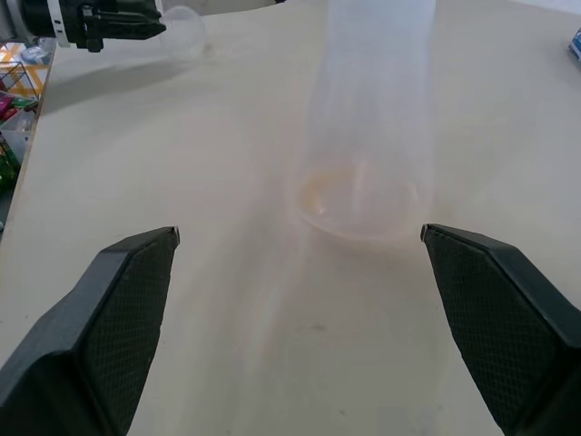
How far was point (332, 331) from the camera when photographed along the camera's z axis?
0.537ft

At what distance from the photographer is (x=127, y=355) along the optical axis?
67mm

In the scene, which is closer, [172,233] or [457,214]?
[172,233]

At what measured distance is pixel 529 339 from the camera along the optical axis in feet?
0.201

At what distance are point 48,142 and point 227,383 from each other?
29.5 cm

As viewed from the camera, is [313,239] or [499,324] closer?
[499,324]

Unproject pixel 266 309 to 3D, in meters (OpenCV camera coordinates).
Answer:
(-0.009, 0.045, 0.176)

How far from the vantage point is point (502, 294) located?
0.222 ft

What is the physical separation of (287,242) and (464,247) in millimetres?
136

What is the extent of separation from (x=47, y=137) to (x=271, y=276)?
0.276 m

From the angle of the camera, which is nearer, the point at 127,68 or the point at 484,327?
the point at 484,327

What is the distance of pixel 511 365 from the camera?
2.57 inches

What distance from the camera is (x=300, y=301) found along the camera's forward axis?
0.585 ft

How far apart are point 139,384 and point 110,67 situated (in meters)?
0.484

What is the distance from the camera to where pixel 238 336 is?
0.165 m

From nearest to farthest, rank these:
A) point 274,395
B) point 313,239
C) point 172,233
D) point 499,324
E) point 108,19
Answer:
point 499,324, point 172,233, point 274,395, point 313,239, point 108,19

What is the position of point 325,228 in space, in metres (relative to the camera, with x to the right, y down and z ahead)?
(0.024, 0.007, 0.219)

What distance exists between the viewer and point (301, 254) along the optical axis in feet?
0.667

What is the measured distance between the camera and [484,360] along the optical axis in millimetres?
73

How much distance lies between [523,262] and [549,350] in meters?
0.019

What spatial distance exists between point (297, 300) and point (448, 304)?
99 mm

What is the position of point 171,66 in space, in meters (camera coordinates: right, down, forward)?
(-0.145, -0.191, 0.450)

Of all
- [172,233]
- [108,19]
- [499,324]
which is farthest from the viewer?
[108,19]
